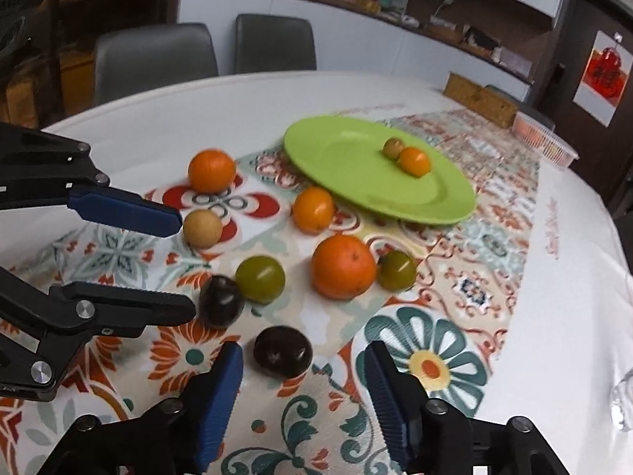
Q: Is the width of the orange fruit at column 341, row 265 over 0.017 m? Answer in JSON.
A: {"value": true}
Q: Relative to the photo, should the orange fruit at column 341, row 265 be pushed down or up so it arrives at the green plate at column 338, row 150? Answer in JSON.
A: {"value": "up"}
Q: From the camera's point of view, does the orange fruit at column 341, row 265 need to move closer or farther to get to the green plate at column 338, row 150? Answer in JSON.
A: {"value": "farther"}
